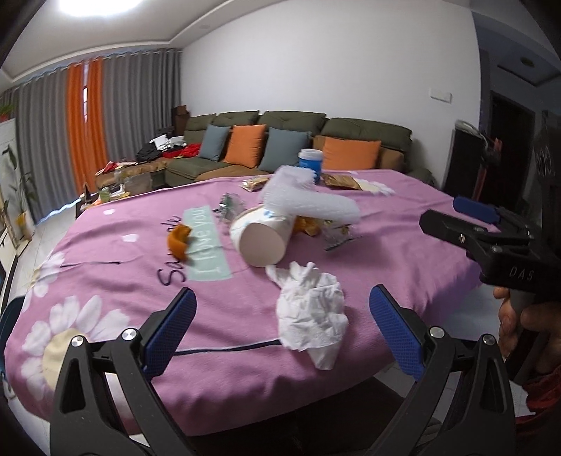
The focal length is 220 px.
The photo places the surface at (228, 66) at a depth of 7.2 ft.
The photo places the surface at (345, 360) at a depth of 0.4 ft.
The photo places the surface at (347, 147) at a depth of 4.3 ft.
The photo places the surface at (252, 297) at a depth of 0.6 ft.
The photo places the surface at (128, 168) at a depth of 6.0 ft.
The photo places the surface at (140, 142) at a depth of 9.3 ft.
